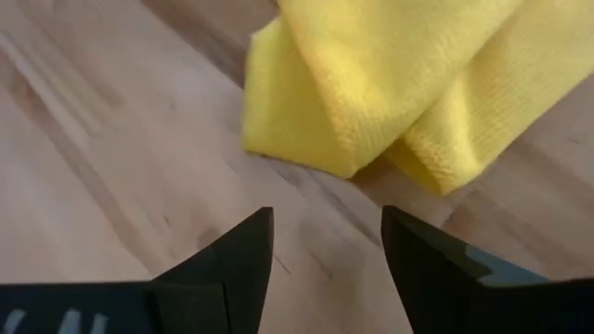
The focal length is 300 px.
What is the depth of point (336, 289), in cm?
12.2
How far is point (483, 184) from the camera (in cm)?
11.6
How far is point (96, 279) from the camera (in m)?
0.153
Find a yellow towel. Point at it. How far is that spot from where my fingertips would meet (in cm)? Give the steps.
Where the fingertips would meet: at (332, 219), depth ≈ 10.9 cm
Yellow towel: at (413, 79), depth ≈ 9.5 cm
Ahead = object depth - fingertip depth = 9.5 - 10.9 = -1.4 cm
Right of the fingertips ≈ 2.4 cm
Down from the fingertips ≈ -4.7 cm
Straight-line distance = sqrt(ahead^2 + right^2 + down^2) = sqrt((-1.4)^2 + 2.4^2 + (-4.7)^2) = 5.5 cm
